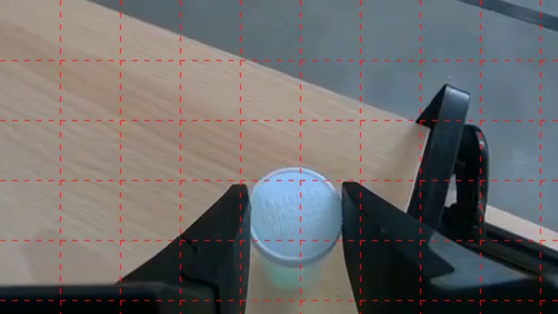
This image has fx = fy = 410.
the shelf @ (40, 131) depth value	187 mm
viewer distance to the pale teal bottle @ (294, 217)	103 mm
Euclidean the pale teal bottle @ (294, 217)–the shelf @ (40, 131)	147 mm
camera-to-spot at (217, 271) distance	63 mm
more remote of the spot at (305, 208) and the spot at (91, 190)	the spot at (91, 190)
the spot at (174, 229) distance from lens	173 mm
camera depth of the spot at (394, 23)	1518 mm
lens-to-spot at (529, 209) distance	1243 mm
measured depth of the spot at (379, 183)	189 mm
